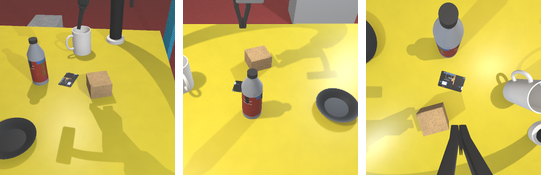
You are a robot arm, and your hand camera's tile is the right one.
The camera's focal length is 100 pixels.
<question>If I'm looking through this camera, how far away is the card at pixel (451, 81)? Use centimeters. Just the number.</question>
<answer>34.2</answer>
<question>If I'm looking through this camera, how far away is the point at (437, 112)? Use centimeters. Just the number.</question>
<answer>29.5</answer>
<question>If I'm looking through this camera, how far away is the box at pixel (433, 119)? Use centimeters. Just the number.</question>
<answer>29.7</answer>
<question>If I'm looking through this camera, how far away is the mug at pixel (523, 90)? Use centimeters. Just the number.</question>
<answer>26.9</answer>
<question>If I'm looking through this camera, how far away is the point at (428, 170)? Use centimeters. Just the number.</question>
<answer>37.9</answer>
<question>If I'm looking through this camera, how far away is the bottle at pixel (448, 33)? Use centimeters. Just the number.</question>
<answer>17.6</answer>
